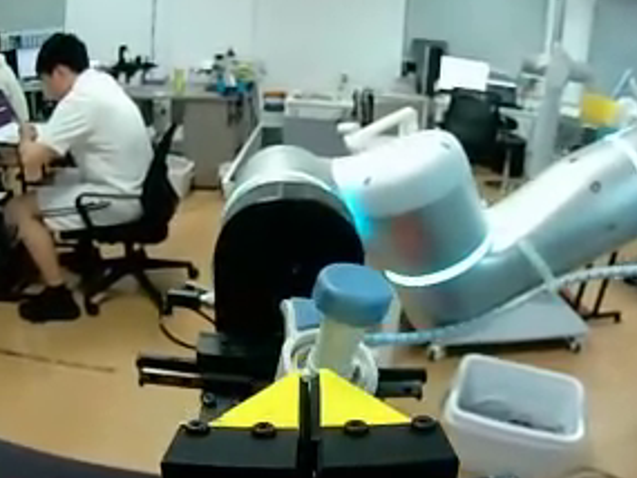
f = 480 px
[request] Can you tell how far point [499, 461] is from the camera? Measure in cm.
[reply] 122.5
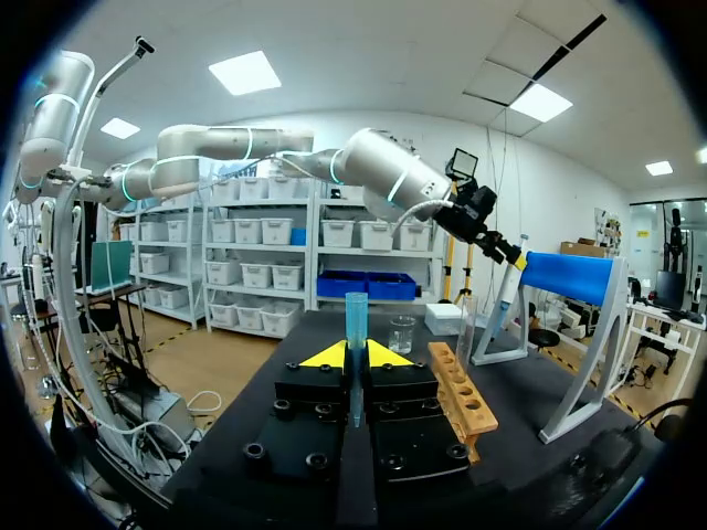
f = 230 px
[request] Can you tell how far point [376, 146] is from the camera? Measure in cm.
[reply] 36.2
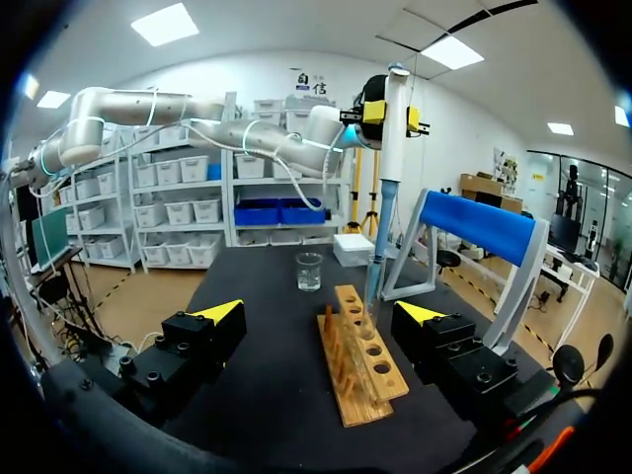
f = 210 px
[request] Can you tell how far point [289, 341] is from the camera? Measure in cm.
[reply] 34.3
